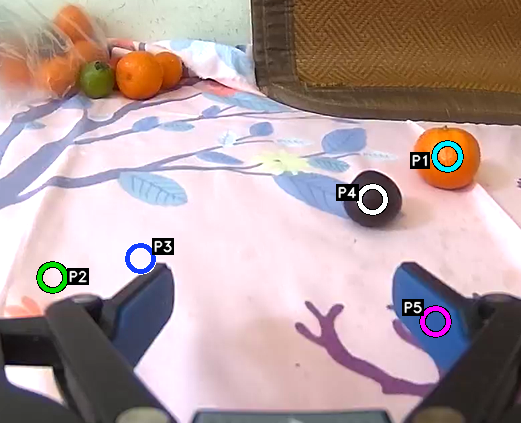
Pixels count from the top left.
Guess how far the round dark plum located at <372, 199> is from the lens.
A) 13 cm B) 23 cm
B)
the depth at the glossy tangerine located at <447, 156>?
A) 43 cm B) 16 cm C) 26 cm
C)
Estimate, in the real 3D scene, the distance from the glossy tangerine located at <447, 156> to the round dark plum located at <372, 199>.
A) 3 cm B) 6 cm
B)
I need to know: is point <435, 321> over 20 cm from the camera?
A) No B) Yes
A)
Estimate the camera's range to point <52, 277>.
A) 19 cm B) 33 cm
A)
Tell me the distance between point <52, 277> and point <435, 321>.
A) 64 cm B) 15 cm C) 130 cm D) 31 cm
B)
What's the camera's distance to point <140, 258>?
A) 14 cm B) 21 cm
B)
